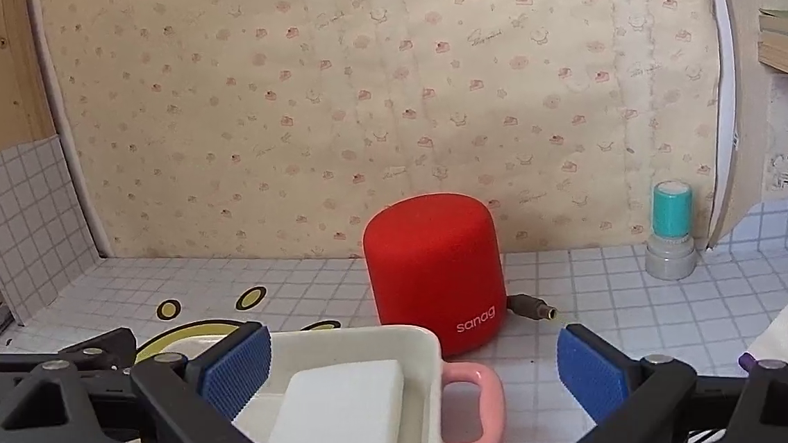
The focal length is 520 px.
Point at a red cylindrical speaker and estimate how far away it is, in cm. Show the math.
Pixel: (433, 259)
Opposite edges: (372, 288), (500, 264)
Span in the image = sqrt((500 - 372)^2 + (288 - 264)^2) = 130 px
Real span ≈ 7.3 cm
Distance = focal length * real span / span in the image = 520 * 7.3 / 130 = 29.2 cm
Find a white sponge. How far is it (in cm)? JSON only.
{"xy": [340, 413], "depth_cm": 22.3}
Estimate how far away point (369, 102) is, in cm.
36.7
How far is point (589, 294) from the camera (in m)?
0.328
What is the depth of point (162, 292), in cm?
40.9
